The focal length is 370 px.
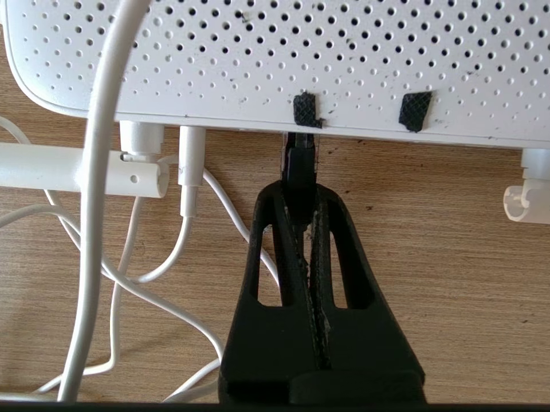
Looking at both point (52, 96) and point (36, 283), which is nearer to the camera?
point (52, 96)

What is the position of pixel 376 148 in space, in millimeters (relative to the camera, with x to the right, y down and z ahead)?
(38, -22, 141)

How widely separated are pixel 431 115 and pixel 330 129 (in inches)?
1.12

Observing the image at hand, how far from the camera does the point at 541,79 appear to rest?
102 millimetres

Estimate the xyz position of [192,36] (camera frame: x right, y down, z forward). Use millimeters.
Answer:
(-23, -48, 103)

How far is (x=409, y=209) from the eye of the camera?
146mm

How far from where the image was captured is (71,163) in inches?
4.69

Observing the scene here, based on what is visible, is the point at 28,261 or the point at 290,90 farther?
the point at 28,261

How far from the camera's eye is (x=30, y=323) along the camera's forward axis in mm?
157

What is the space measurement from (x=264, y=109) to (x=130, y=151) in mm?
46

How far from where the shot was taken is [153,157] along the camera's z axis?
0.121 m

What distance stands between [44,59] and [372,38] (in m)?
0.092

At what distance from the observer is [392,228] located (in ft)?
0.483

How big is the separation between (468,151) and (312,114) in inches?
2.88

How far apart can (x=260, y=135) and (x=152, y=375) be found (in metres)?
0.115

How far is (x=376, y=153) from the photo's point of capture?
0.465ft

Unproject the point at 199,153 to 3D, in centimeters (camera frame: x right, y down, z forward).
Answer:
(-2.4, -1.7, 11.9)

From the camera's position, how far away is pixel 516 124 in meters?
0.105

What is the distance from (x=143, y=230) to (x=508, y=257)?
14.7cm

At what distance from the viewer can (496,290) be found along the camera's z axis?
151 millimetres
